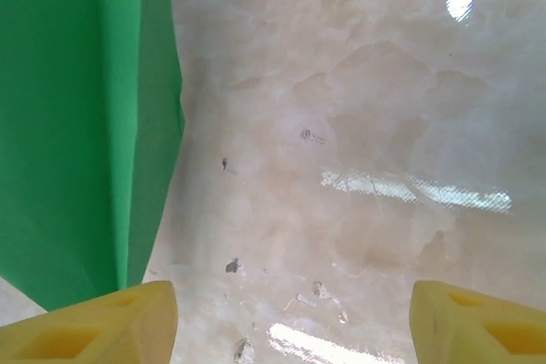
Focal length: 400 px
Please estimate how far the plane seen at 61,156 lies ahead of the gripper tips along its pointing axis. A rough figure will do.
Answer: 7 centimeters in the pointing direction.
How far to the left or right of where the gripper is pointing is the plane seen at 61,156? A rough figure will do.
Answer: It's 9 centimeters left.
